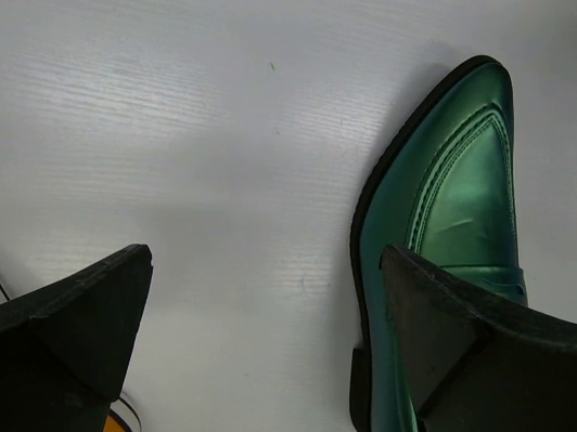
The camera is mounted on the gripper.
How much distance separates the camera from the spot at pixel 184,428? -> 31.7 cm
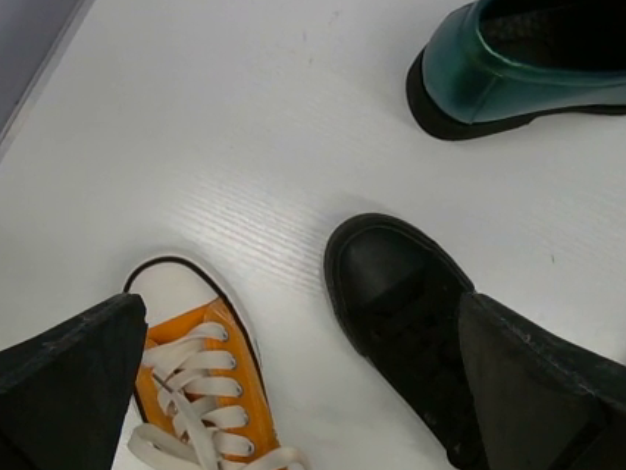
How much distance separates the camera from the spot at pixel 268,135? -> 41.6 cm
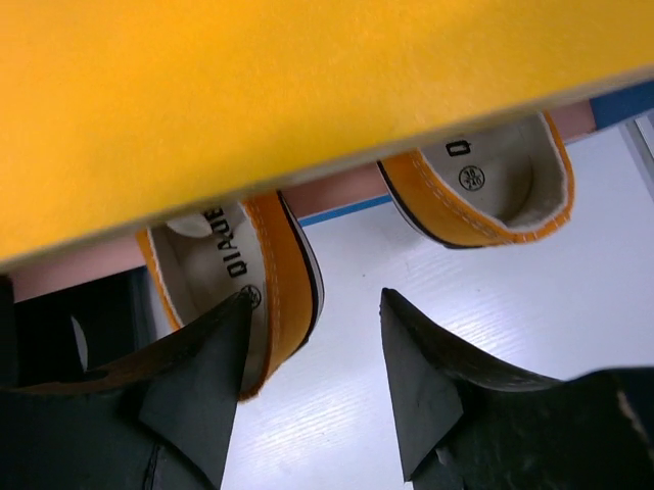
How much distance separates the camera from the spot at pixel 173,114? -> 7.6 cm
